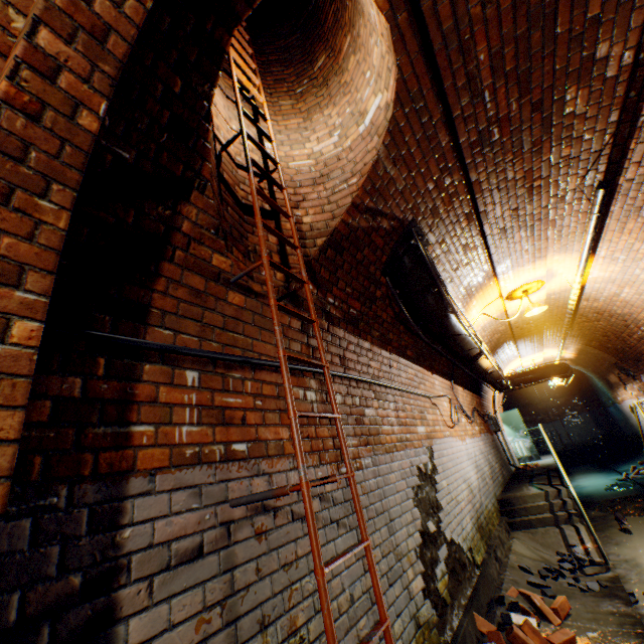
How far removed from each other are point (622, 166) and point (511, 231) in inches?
50.5

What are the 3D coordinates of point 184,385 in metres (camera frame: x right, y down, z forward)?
(-0.69, 0.32, 1.62)

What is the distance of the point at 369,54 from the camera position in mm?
2916

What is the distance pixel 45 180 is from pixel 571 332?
12691 millimetres

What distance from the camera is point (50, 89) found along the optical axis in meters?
1.14

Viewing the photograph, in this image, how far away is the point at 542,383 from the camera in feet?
63.9

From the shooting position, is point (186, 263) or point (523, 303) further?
point (523, 303)

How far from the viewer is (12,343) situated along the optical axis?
3.09ft

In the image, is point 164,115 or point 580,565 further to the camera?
point 580,565

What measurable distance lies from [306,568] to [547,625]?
3604 millimetres

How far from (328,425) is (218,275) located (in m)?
1.45

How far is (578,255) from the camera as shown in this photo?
569 centimetres

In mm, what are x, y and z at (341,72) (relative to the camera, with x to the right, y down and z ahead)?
(211, -2675, 3459)

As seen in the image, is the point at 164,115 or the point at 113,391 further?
the point at 164,115

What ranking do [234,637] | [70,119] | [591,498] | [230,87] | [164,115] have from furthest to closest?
[591,498] > [230,87] > [164,115] > [234,637] > [70,119]

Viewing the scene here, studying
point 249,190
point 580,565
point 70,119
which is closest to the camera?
point 70,119

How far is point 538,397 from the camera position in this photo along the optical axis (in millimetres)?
19406

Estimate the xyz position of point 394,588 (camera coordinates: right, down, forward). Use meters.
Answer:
(0.57, 2.07, 2.50)

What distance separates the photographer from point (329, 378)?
197 centimetres

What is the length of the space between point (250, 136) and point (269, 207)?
56 cm

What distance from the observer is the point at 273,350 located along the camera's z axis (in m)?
2.30

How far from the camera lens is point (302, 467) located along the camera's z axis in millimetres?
1431

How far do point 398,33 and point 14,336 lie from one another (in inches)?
112
